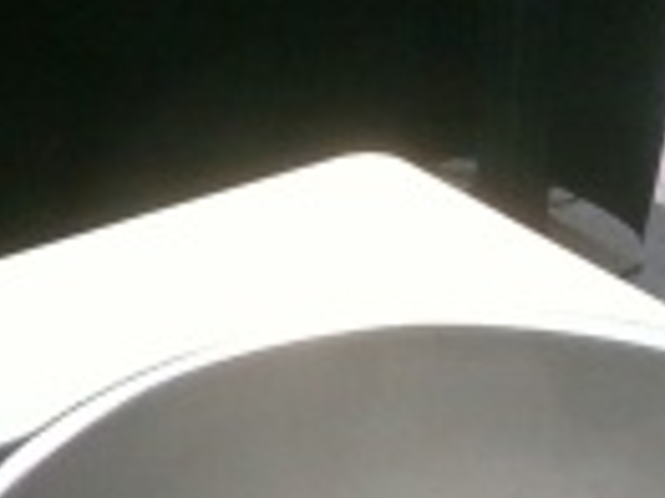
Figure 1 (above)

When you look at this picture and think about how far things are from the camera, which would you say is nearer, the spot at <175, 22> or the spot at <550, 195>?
the spot at <175, 22>

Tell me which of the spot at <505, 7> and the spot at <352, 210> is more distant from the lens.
the spot at <505, 7>

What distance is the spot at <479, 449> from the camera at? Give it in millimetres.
about 120mm

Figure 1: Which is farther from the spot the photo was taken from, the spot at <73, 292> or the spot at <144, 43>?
the spot at <144, 43>

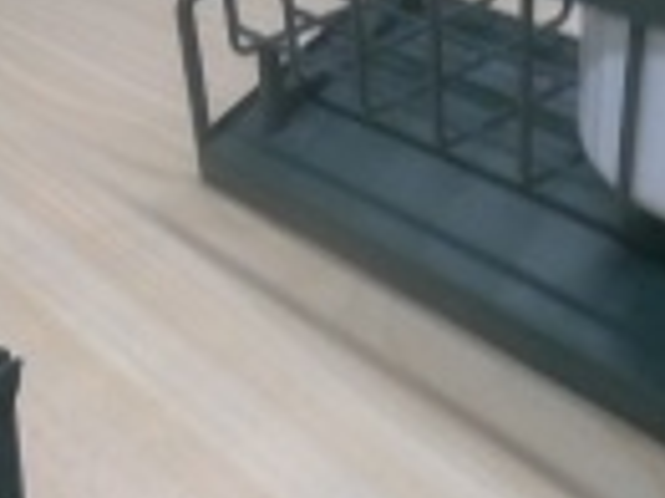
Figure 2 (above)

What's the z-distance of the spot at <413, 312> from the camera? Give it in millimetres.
about 292mm

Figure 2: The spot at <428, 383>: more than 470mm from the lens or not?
no

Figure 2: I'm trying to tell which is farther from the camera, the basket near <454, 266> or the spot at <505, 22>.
the spot at <505, 22>

